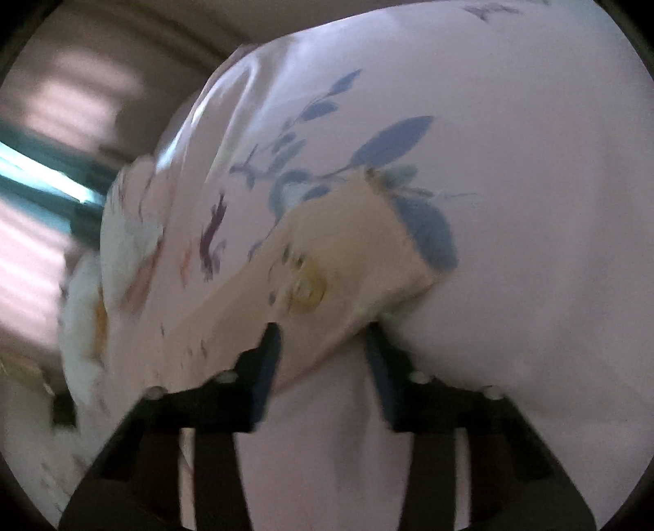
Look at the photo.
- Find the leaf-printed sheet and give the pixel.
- (531,163)
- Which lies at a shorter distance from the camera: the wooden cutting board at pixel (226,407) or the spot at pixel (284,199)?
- not in view
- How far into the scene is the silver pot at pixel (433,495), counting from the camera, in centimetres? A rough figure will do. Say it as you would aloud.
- silver pot not found
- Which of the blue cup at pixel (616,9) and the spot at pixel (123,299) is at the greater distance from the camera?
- not in frame
